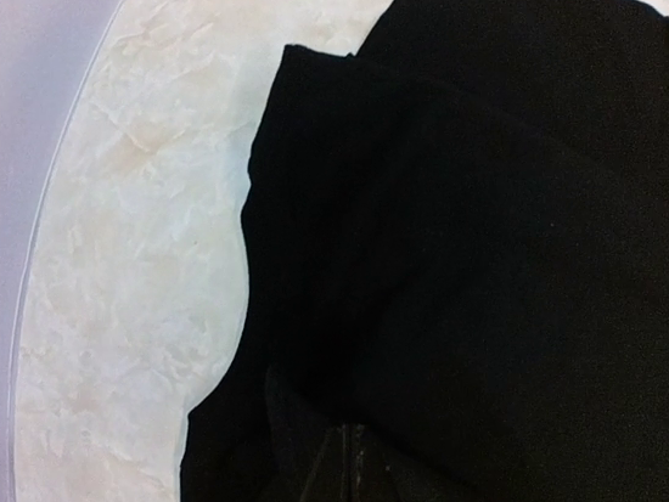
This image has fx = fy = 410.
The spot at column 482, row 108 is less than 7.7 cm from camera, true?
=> No.
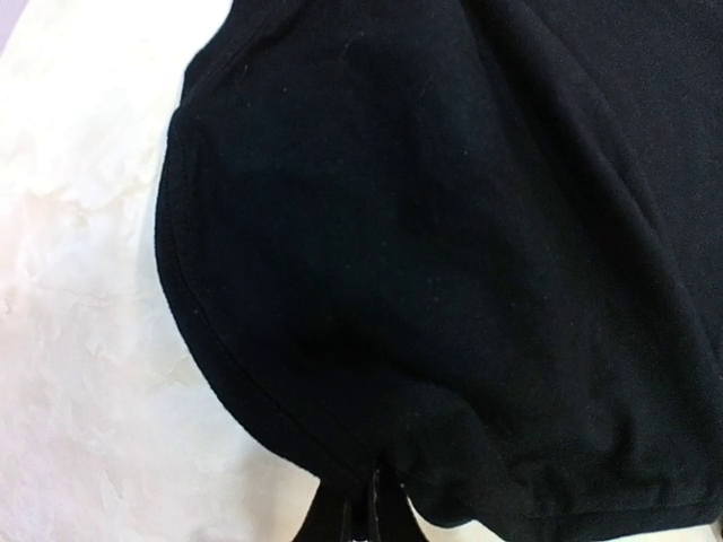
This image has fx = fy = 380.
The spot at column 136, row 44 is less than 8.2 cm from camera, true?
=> No.
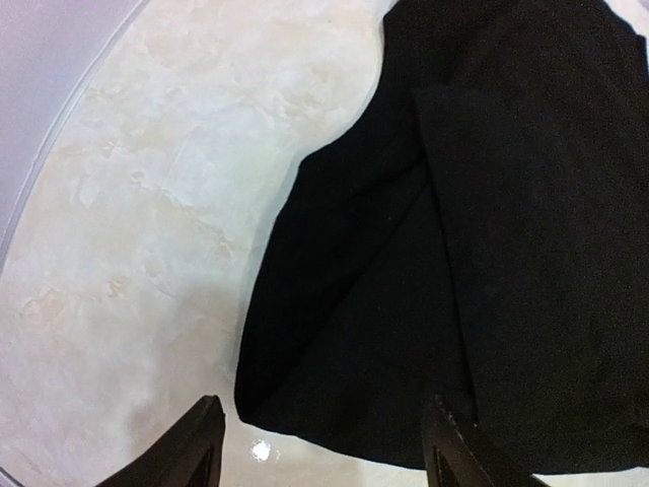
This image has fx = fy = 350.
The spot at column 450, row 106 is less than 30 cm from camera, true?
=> Yes.
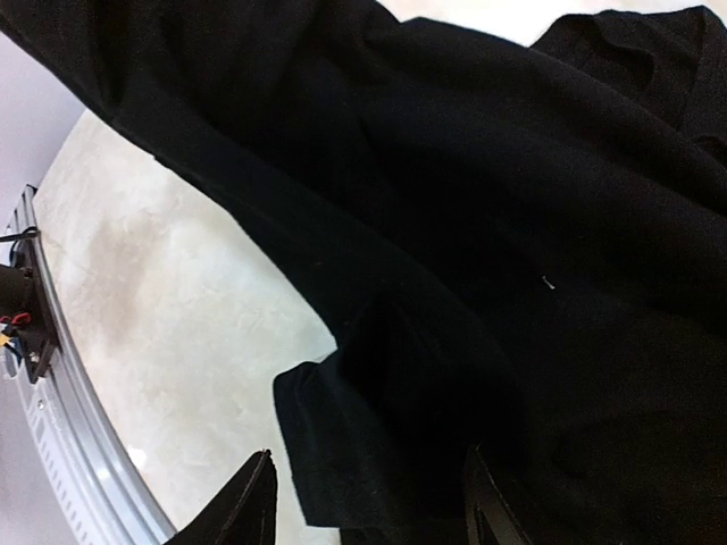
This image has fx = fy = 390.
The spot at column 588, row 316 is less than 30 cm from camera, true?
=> Yes.
